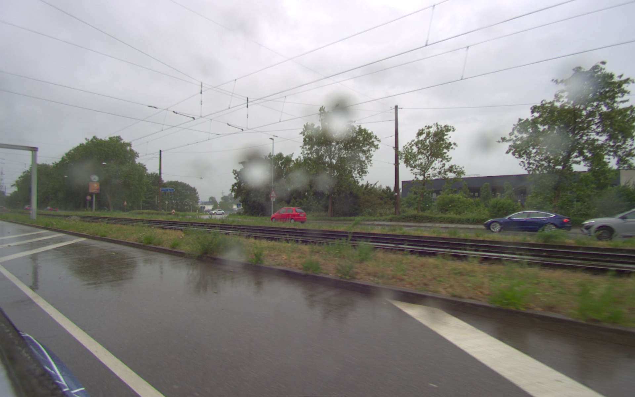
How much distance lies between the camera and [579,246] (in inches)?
412

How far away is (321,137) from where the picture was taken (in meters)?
39.0

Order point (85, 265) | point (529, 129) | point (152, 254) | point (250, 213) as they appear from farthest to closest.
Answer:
point (250, 213), point (529, 129), point (152, 254), point (85, 265)

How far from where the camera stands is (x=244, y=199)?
194ft

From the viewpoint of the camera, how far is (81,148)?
78979 mm

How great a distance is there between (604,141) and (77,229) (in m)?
33.4

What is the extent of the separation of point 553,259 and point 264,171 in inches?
2006

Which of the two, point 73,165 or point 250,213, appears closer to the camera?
point 250,213

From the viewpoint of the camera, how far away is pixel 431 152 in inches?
1184

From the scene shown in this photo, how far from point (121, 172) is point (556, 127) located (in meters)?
84.4

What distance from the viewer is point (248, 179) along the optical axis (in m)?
60.0

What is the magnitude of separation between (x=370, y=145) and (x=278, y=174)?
21259 millimetres

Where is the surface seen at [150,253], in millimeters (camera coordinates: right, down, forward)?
(-5057, 1703, 10318)

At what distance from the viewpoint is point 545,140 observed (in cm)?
2349

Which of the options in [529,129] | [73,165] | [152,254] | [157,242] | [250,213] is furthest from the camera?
[73,165]

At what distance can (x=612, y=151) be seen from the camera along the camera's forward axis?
906 inches

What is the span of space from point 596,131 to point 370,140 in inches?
845

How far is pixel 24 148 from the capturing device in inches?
1069

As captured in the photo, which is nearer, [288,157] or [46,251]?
[46,251]

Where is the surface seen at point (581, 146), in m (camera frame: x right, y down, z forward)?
(18.05, -3.32, 22.13)

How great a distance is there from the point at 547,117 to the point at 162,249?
25176mm

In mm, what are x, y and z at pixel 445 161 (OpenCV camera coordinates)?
(12268, -3194, 30494)

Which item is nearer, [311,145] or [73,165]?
[311,145]
